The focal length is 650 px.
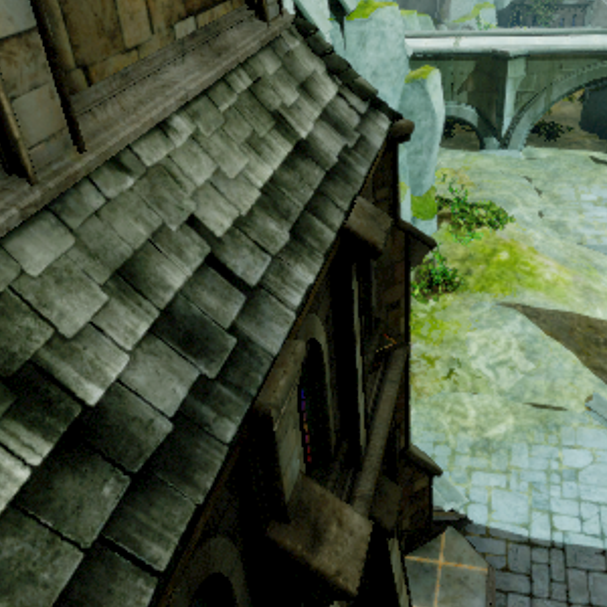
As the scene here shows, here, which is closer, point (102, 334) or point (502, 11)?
point (102, 334)

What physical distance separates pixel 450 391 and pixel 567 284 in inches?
261

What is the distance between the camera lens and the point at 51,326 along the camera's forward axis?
3.42 meters

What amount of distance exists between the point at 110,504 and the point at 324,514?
2526 millimetres

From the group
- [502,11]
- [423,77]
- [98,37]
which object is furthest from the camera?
[502,11]

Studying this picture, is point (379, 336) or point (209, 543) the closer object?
point (209, 543)

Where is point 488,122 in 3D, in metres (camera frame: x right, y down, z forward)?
(9.10, -8.78, 31.56)

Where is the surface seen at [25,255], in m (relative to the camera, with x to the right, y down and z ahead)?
(-1.45, -0.24, 3.50)

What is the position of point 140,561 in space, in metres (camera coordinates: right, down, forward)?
(-0.76, 1.22, 3.05)

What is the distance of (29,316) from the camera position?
336cm

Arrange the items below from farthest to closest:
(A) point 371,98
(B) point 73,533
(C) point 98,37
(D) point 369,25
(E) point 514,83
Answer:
(E) point 514,83 → (D) point 369,25 → (A) point 371,98 → (C) point 98,37 → (B) point 73,533

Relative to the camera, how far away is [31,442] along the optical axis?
3.04 m

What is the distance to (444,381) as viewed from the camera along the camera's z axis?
713 inches

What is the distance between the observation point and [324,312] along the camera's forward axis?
6.62 metres

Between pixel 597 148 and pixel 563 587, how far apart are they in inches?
991

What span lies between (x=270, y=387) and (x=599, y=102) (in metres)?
33.9

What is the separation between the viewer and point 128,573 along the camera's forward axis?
2.99 metres

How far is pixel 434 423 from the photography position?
1690 centimetres

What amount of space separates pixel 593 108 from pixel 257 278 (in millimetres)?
33766

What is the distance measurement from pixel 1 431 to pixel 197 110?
127 inches

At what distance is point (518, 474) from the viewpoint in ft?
49.8

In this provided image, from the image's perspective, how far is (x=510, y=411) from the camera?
17.0 meters
